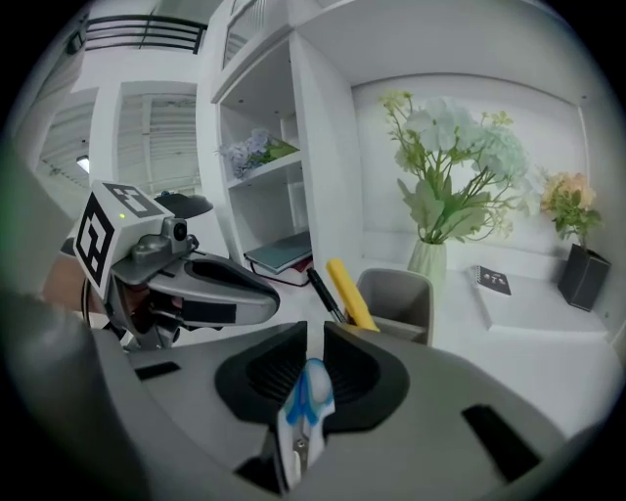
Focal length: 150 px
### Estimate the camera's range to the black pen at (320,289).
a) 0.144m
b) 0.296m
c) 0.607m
a

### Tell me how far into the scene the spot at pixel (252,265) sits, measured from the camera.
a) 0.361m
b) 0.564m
a

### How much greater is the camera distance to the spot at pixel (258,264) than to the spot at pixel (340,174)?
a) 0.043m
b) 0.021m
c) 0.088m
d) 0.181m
a

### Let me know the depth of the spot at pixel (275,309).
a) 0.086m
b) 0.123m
b

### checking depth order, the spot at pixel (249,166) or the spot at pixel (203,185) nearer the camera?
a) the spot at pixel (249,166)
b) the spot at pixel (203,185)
a

